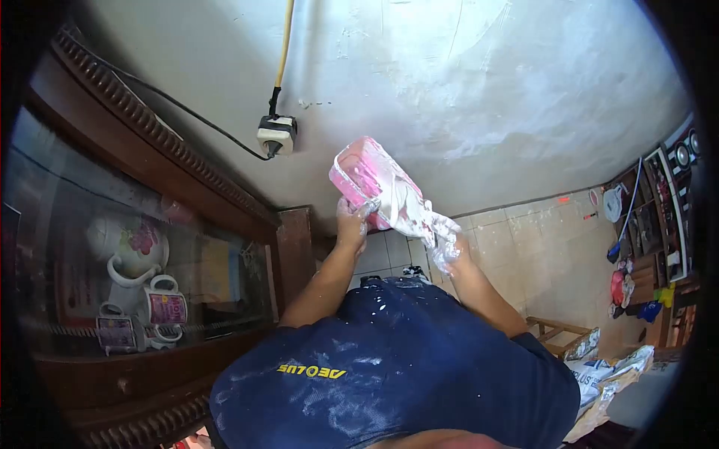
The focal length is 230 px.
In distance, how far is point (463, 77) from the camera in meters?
0.36

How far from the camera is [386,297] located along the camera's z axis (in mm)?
370

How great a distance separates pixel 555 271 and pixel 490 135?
1.60m

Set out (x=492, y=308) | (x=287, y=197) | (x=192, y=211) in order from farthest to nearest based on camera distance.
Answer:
(x=287, y=197)
(x=192, y=211)
(x=492, y=308)

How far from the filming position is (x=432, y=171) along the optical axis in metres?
0.76

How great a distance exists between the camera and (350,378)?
0.615 ft

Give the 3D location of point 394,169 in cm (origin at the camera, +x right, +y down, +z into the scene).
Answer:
(8.0, -10.3, 47.9)

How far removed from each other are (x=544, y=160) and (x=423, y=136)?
2.388 ft

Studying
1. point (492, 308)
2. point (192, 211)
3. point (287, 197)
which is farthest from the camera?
point (287, 197)

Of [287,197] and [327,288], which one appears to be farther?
[287,197]

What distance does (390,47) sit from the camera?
11.71 inches

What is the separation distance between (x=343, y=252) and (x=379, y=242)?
40.76 inches

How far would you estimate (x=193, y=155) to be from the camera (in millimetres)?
347

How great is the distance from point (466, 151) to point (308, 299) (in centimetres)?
63.0

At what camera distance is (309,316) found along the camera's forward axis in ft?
1.27

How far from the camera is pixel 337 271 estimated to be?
0.41 meters

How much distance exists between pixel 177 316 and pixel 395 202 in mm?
466

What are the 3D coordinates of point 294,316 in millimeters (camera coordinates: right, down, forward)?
(-116, 185, 397)

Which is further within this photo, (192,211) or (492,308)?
(192,211)

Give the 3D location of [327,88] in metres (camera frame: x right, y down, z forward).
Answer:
(-0.053, -0.238, 0.372)

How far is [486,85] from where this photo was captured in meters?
0.38

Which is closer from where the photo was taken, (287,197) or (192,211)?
(192,211)

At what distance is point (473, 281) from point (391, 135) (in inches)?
15.69
